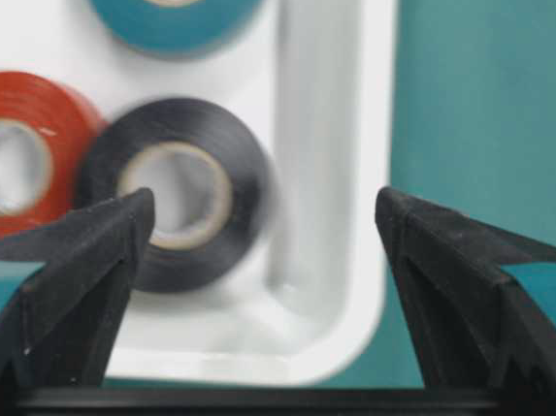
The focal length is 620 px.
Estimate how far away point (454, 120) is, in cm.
23.2
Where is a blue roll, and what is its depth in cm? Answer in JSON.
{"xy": [153, 25], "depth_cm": 22.5}
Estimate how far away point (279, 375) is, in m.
0.199
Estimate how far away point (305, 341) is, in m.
0.205
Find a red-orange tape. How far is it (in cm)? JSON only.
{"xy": [52, 110], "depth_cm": 22.9}
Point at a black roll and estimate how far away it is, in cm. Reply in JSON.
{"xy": [199, 124], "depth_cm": 21.4}
